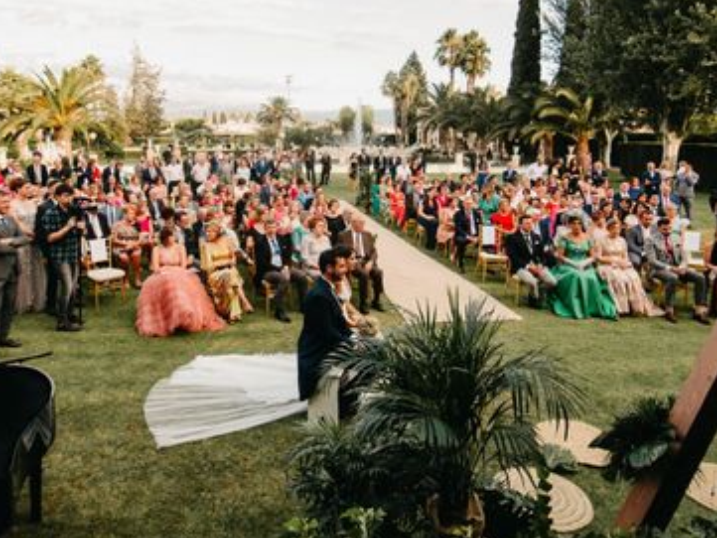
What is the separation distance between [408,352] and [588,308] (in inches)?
282

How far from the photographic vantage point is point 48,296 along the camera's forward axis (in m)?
9.02

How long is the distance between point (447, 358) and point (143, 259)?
10.1m

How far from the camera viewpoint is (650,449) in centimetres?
333

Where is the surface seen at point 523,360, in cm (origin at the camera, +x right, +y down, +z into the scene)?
(94, 51, 365)

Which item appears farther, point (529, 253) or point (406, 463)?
point (529, 253)

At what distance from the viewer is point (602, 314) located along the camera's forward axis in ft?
32.5

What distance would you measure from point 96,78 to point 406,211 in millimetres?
20133

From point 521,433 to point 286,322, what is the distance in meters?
6.15

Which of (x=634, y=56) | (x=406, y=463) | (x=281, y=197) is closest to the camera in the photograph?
(x=406, y=463)

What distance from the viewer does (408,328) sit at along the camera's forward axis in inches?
146

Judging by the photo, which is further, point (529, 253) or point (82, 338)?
point (529, 253)

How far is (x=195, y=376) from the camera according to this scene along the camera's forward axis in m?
6.91

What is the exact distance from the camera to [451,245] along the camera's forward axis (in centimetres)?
1435

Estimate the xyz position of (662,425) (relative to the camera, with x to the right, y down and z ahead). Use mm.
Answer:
(1599, 808, 3458)

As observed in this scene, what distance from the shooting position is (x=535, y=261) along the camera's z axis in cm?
1098

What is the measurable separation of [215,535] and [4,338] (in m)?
4.72

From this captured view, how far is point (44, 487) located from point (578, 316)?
309 inches

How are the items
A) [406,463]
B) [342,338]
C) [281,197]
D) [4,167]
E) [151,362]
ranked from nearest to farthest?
[406,463]
[342,338]
[151,362]
[281,197]
[4,167]

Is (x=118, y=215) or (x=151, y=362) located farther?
(x=118, y=215)

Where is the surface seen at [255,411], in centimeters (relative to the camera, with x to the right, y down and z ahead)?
(-106, 140, 613)

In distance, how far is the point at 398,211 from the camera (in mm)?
18317

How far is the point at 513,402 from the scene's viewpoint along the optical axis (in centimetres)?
347
